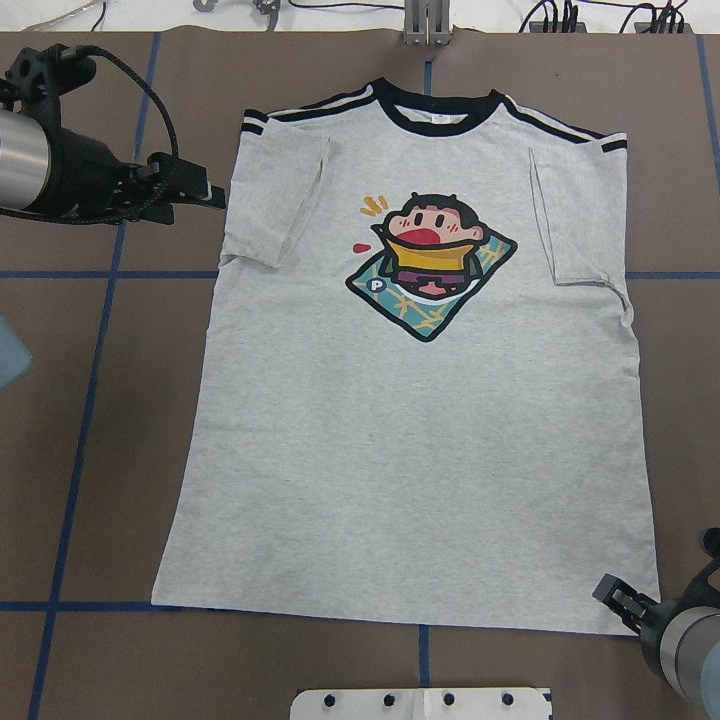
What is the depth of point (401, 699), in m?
0.709
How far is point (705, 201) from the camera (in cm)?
94.2
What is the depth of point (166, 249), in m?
0.906
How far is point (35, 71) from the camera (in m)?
0.573
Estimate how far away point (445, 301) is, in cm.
88.1
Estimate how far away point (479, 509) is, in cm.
79.2
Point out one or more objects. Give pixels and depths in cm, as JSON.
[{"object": "aluminium frame post", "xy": [427, 22], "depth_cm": 99.2}]
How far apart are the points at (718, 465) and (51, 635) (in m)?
0.760
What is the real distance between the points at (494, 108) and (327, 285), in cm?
35.1
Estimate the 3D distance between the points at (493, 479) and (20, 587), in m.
0.530
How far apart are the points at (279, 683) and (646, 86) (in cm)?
91.8
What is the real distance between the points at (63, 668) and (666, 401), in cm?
73.0
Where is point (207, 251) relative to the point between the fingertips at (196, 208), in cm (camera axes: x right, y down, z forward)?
-5.0, 1.7, 18.0
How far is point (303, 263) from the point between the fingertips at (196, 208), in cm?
19.4
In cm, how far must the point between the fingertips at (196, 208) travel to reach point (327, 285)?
20.5
